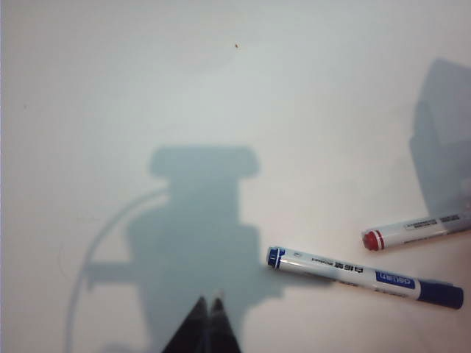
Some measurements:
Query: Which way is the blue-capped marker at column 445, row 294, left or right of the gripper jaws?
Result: right
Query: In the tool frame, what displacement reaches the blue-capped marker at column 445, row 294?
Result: 0.157 metres right, 0.115 metres down, 0.110 metres forward
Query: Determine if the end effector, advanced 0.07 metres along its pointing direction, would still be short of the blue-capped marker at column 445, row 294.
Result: Yes
